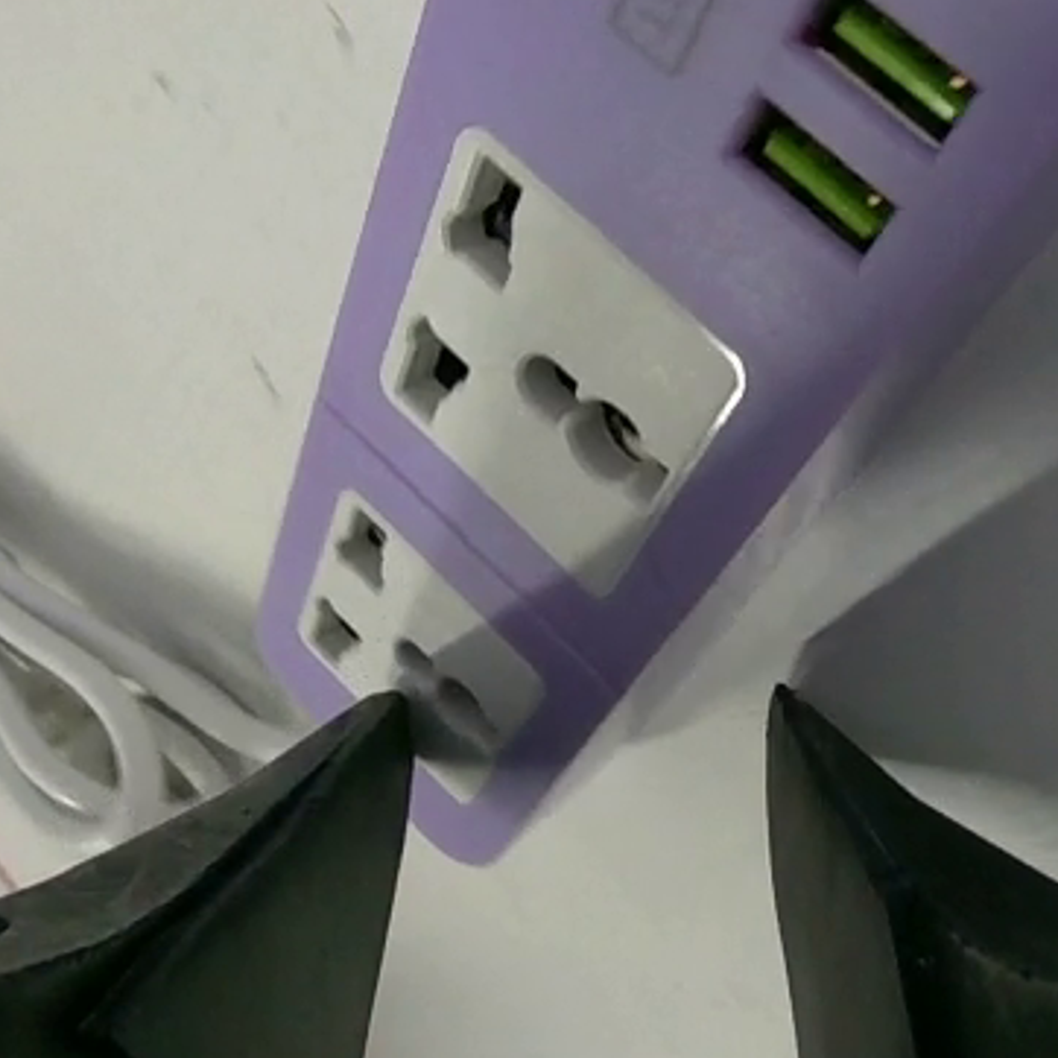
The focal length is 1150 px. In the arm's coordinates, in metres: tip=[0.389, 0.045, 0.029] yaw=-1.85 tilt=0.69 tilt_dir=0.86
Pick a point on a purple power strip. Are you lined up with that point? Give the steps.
Purple power strip: pixel (612, 30)
Where the gripper would land if lowered straight down: (584, 721)
Offset right in the picture ≈ 0.016 m
Offset up in the picture ≈ 0.086 m
Picture right, in the arm's axes = (cos(yaw), sin(yaw)) = (cos(-1.85), sin(-1.85)) = (-0.276, -0.961)
Picture up, in the arm's axes = (-sin(yaw), cos(yaw)) = (0.961, -0.276)
Move = offset right × picture right + offset up × picture up = 0.016 × (-0.276, -0.961) + 0.086 × (0.961, -0.276) = (0.078, -0.039) m
New position = tip + move = (0.389, 0.045) + (0.078, -0.039) = (0.467, 0.006) m
Distance to move = √(0.078² + (-0.039)²) = 0.087 m
Lined up (within 0.02 m)? 0.087 ≥ 0.02, so no
